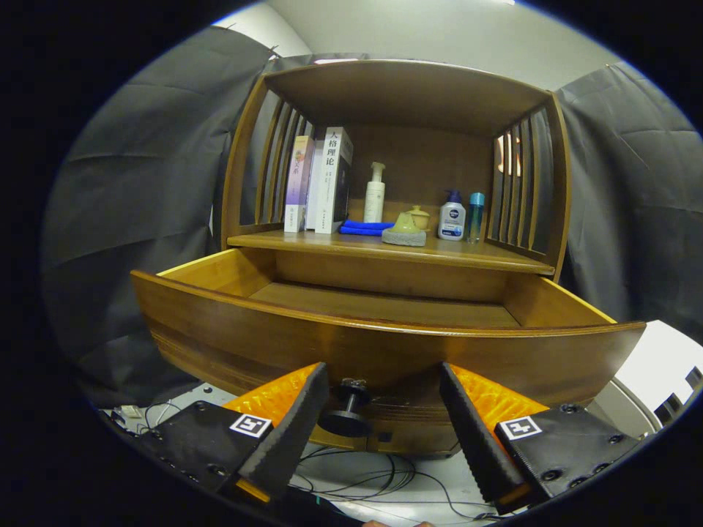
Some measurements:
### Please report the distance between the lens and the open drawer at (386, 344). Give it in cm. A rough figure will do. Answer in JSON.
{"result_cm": 13}

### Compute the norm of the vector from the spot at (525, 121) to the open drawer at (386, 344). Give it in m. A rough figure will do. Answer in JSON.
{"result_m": 0.59}

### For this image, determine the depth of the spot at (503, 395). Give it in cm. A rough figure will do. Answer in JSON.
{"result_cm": 8}

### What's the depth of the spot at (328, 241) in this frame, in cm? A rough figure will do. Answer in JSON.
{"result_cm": 37}

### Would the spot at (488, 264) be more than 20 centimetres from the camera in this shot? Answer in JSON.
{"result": true}

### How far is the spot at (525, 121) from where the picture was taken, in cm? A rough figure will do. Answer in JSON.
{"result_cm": 33}

